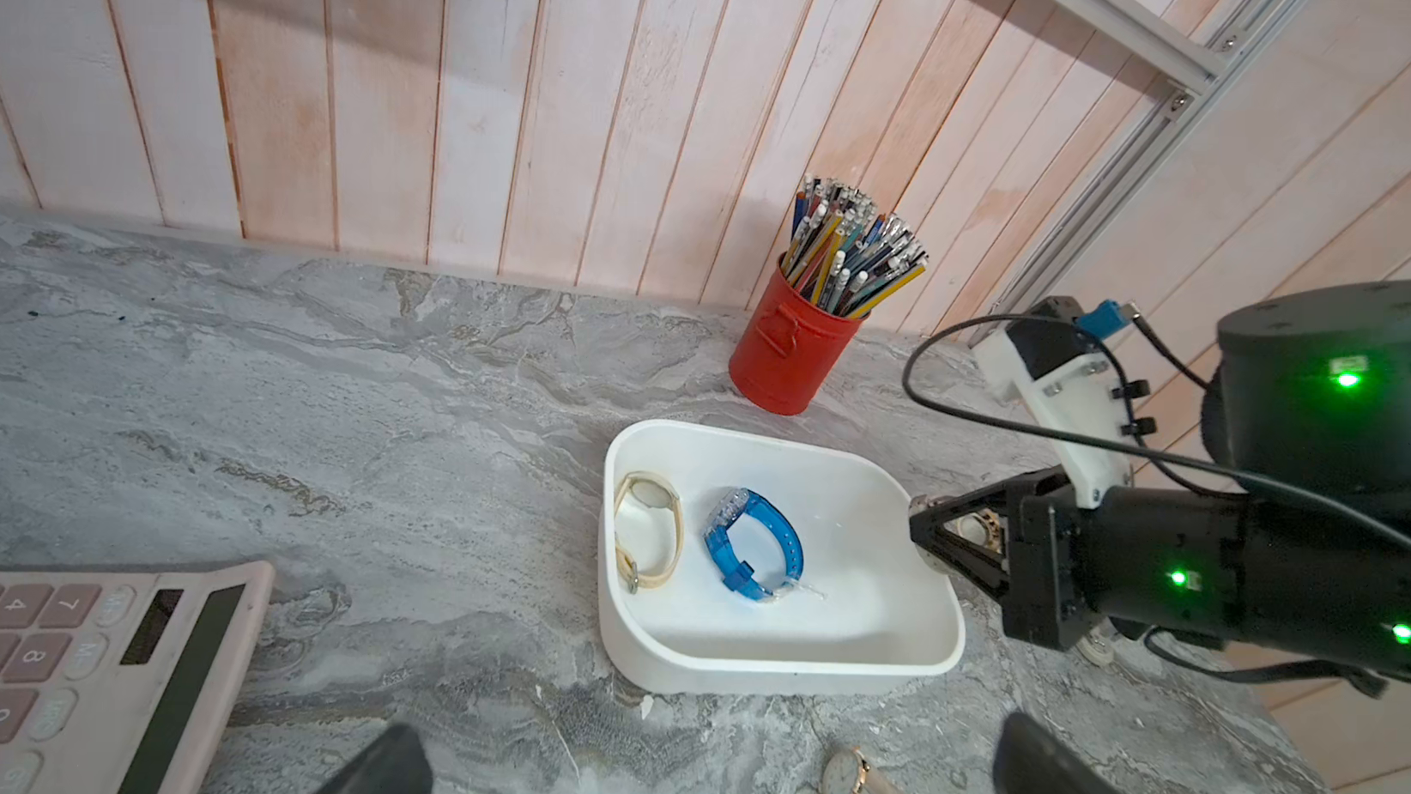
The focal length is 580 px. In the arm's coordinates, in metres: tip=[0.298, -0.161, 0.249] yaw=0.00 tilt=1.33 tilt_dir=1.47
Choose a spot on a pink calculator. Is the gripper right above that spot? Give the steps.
Pink calculator: pixel (61, 711)
Where the gripper would land: below the picture
Offset right in the picture ≈ -0.191 m
Offset up in the picture ≈ 0.060 m
Picture right, in the arm's axes = (cos(yaw), sin(yaw)) = (cos(0.00), sin(0.00)) = (1.000, 0.000)
Picture up, in the arm's axes = (-sin(yaw), cos(yaw)) = (0.000, 1.000)
Move = offset right · picture right + offset up · picture up = -0.191 · (1.000, 0.000) + 0.060 · (0.000, 1.000) = (-0.191, 0.060) m
Target = tip + move = (0.298, -0.161) + (-0.191, 0.060) = (0.107, -0.101) m
Distance to move = √((-0.191)² + 0.060²) = 0.200 m
Lined up (within 0.02 m)? 0.200 ≥ 0.02, so no
